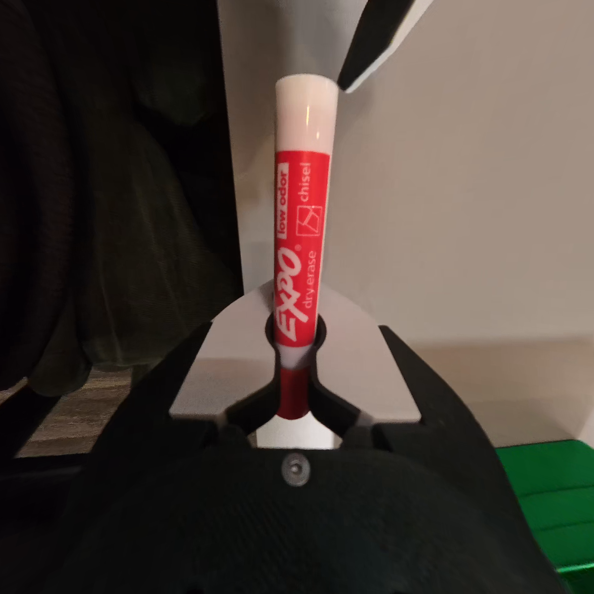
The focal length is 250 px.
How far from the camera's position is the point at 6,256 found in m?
0.155

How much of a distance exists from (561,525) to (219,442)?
316mm

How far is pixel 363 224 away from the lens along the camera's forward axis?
183 millimetres

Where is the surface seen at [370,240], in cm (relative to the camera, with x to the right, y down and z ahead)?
(5.5, -4.3, 18.7)

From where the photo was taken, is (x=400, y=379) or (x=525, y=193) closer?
(x=400, y=379)

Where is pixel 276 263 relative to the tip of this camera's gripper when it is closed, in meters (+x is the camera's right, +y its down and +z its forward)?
(-0.007, -0.005, -0.059)

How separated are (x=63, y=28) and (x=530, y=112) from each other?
12.49 inches

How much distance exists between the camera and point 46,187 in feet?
0.539

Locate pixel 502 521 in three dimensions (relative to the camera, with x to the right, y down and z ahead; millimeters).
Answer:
(39, 42, 47)

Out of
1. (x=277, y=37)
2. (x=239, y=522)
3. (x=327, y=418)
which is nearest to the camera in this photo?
(x=239, y=522)

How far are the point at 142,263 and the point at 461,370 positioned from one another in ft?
1.021

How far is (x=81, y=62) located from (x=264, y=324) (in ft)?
0.772

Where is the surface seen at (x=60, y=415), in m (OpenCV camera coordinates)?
(-0.968, 0.486, 1.018)

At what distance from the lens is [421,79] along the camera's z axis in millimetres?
155

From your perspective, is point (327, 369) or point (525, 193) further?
point (525, 193)

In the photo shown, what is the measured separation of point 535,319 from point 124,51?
0.404m

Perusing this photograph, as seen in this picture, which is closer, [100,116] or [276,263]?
[276,263]

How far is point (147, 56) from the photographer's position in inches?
7.42

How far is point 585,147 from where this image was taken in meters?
0.178

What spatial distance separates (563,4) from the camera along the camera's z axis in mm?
148

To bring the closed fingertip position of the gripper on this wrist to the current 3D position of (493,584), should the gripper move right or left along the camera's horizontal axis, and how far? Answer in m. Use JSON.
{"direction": "right", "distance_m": 0.030}

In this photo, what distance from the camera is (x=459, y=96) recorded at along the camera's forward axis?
0.160 metres

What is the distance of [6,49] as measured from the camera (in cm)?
12.9

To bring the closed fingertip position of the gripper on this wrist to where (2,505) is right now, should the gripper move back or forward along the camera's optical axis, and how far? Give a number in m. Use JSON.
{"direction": "forward", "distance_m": 0.024}

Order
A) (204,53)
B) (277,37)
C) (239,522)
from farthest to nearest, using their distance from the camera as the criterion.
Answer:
(204,53) → (277,37) → (239,522)

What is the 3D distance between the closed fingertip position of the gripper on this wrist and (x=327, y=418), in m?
0.084

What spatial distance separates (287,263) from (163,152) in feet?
0.664
